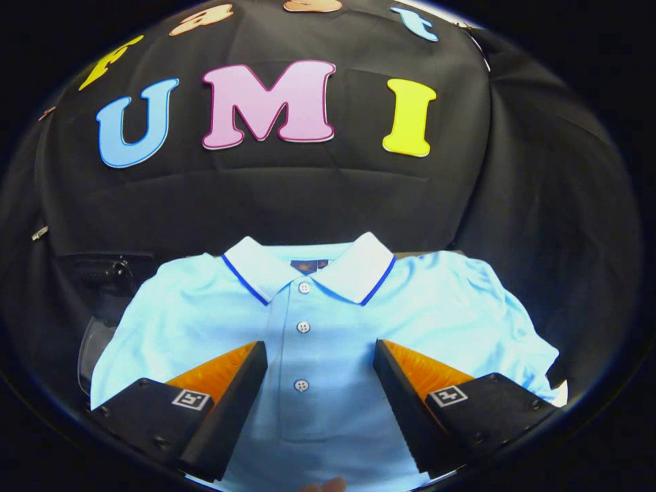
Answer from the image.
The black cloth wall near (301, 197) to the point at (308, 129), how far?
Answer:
~230 millimetres
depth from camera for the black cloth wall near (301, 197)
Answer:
~640 millimetres
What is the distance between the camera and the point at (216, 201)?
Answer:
~594 millimetres
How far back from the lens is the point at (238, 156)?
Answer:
~535 millimetres
